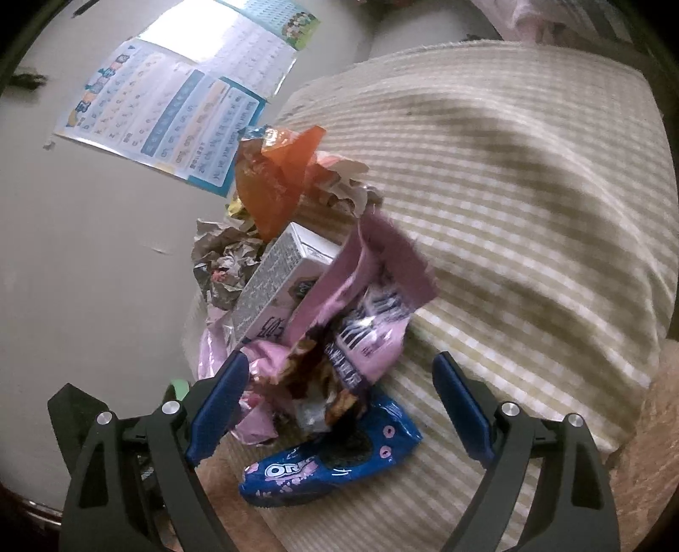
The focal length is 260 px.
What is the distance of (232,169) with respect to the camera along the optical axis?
659 mm

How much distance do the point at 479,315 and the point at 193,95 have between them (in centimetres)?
85.8

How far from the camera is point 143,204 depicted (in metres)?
0.483

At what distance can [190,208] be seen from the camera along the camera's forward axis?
1.902 feet

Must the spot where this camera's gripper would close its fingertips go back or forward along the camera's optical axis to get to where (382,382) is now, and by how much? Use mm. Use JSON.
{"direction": "forward", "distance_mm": 25}

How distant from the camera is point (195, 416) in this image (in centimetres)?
6.8

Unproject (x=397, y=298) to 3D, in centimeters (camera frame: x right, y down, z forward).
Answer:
(2.8, 0.6, 12.3)

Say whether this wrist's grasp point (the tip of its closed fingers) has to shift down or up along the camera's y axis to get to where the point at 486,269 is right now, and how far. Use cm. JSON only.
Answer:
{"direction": "up", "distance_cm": 4.6}

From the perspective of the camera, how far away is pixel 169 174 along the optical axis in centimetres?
52.2

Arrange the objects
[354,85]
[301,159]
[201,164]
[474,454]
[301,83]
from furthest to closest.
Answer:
[301,83], [201,164], [354,85], [301,159], [474,454]

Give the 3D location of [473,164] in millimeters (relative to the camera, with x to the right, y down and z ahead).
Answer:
(90, -81, 143)

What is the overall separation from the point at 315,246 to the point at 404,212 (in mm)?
67

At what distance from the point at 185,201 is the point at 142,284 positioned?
238mm

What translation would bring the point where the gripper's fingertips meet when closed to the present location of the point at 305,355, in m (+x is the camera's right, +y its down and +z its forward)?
(-0.019, 0.002, 0.012)

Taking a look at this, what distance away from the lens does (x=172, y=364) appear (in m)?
0.553

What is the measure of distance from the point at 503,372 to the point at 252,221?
0.913 feet

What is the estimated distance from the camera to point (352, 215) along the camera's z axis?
19.4 centimetres

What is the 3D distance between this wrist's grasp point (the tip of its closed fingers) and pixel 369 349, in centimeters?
1.7

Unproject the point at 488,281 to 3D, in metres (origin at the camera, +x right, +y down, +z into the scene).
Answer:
(0.081, -0.003, 0.125)

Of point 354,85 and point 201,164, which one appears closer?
point 354,85

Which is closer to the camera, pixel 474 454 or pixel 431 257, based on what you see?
pixel 474 454

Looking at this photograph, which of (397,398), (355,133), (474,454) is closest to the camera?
(474,454)

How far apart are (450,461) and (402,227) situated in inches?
5.98

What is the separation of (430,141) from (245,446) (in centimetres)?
34.5

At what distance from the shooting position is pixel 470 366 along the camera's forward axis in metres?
0.120

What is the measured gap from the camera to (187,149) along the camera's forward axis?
0.548 meters

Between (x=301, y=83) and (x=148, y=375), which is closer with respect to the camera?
(x=148, y=375)
